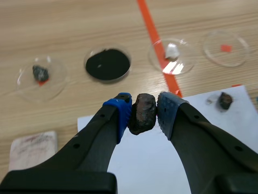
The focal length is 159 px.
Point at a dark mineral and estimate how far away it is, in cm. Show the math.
Position in the image: (142, 112)
Edge pixels: (139, 133), (148, 93)
Apparent size = √((148 − 139)² + (133 − 93)²) = 41 px
Actual size ≈ 3.6 cm
Depth = focal length × actual size / apparent size = 159 × 3.6 / 41 = 14.0 cm
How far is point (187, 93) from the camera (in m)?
0.277
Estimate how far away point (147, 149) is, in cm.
23.6
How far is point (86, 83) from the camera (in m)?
0.283
